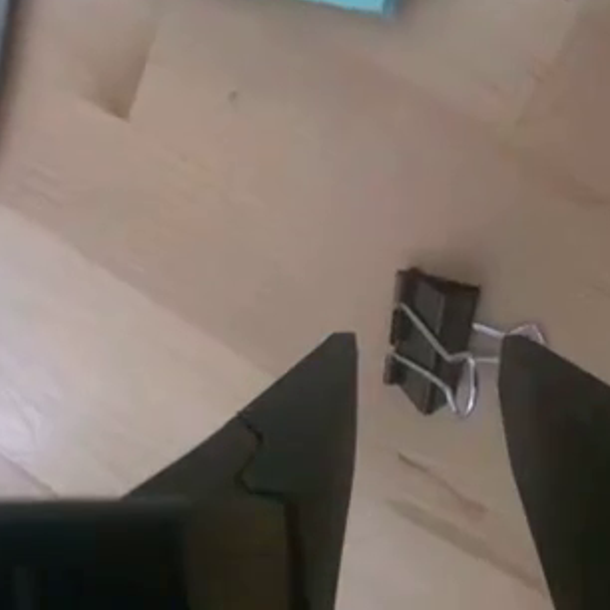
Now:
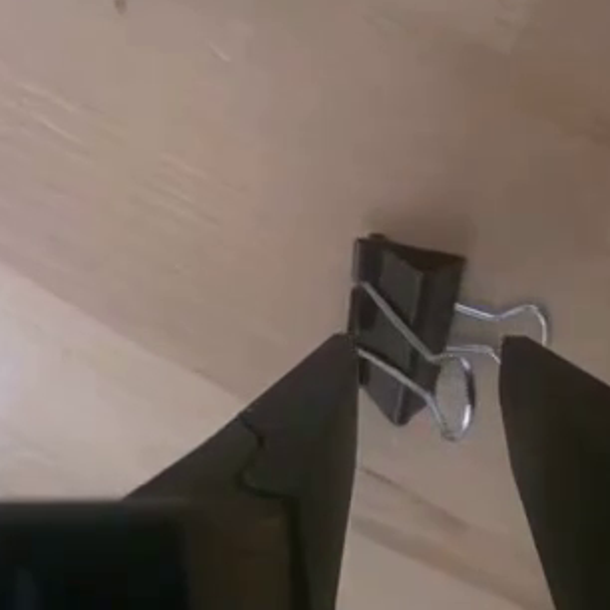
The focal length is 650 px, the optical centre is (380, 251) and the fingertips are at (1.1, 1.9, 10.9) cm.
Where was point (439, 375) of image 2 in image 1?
[460, 376]
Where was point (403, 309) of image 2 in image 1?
[431, 324]
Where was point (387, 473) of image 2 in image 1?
[417, 458]
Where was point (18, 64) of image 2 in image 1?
[158, 139]
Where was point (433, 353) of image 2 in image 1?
[450, 355]
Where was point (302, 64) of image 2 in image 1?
[361, 141]
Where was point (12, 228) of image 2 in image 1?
[144, 259]
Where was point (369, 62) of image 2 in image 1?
[410, 140]
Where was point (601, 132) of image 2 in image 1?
[580, 193]
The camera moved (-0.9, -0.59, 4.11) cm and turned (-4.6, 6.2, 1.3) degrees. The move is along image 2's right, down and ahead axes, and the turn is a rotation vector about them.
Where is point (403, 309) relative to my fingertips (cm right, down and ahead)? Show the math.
Same point in image 1: (431, 324)
Lens distortion: small
With the camera's turn undone = (431, 324) rotated by (4.6, -6.2, -1.3) degrees = (361, 271)
Disparity in x = 361 - 403 = -42 px
Pixels from centre = 361 - 380 = -19 px
Depth = (focal length × move right - pixels from centre × move ahead) / disparity = (650 × (-0.9) - (-19) × 4.11) / (-42) = (-585 - (-78.09)) / (-42) = -506.91 / (-42) = 12.1 cm
Right of the camera = (x - centre x) × depth / focal length = (403 - 380) × 12.1 / 650 = 0.4 cm
Down from the camera = (y - centre y) × depth / focal length = (309 - 251) × 12.1 / 650 = 1.1 cm
Offset = (right, down, depth) - fingertips = (0.4, 1.1, 12.1) - (1.1, 1.9, 10.9) = (-0.7, -0.8, 1.2) cm
Is that point where the fingertips would close? maybe
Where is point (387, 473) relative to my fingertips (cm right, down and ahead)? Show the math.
Same point in image 1: (417, 458)
Lens distortion: small
With the camera's turn undone = (417, 458) rotated by (4.6, -6.2, -1.3) degrees = (351, 402)
Disparity in y = 402 - 473 = -71 px
Pixels from centre = 402 - 251 = 151 px
Depth = (focal length × move down - pixels from centre × move ahead) / disparity = (650 × (-0.59) - 151 × 4.11) / (-71) = (-383.5 - 620.61) / (-71) = -1004.11 / (-71) = 14.1 cm
Right of the camera = (x - centre x) × depth / focal length = (387 - 380) × 14.1 / 650 = 0.2 cm
Down from the camera = (y - centre y) × depth / focal length = (473 - 251) × 14.1 / 650 = 4.8 cm
Offset = (right, down, depth) - fingertips = (0.2, 4.8, 14.1) - (1.1, 1.9, 10.9) = (-0.9, 2.9, 3.2) cm
Is that point where the fingertips would close? no
